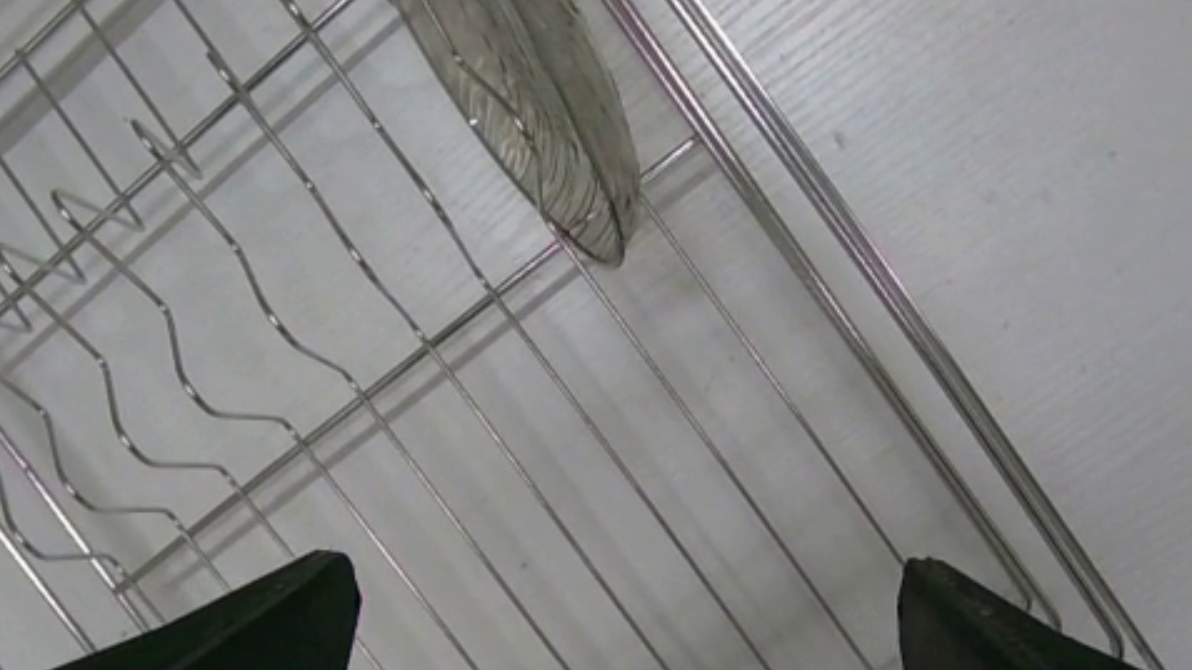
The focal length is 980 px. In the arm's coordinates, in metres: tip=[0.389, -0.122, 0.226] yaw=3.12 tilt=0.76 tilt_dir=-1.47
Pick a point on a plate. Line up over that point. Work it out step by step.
Plate: at (551, 96)
Where the gripper would land: (711, 442)
Error right in the picture ≈ -0.030 m
Error up in the picture ≈ 0.092 m
Picture right, in the arm's axes = (cos(yaw), sin(yaw)) = (cos(3.12), sin(3.12)) = (-1.000, 0.022)
Picture up, in the arm's axes = (-sin(yaw), cos(yaw)) = (-0.022, -1.000)
Move = error right × picture right + error up × picture up = -0.030 × (-1.000, 0.022) + 0.092 × (-0.022, -1.000) = (0.028, -0.093) m
Goal = tip + move = (0.389, -0.122) + (0.028, -0.093) = (0.417, -0.215) m
Distance to move = √(0.028² + (-0.093)²) = 0.097 m
Lined up before the move (within 0.02 m)? 0.097 ≥ 0.02, so no
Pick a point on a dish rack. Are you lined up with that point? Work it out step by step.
Dish rack: at (228, 311)
Where the gripper would land: (711, 442)
Error right in the picture ≈ -0.185 m
Error up in the picture ≈ 0.048 m
Picture right, in the arm's axes = (cos(yaw), sin(yaw)) = (cos(3.12), sin(3.12)) = (-1.000, 0.022)
Picture up, in the arm's axes = (-sin(yaw), cos(yaw)) = (-0.022, -1.000)
Move = error right × picture right + error up × picture up = -0.185 × (-1.000, 0.022) + 0.048 × (-0.022, -1.000) = (0.184, -0.052) m
Goal = tip + move = (0.389, -0.122) + (0.184, -0.052) = (0.573, -0.174) m
Distance to move = √(0.184² + (-0.052)²) = 0.191 m
Lined up (within 0.02 m)? 0.191 ≥ 0.02, so no
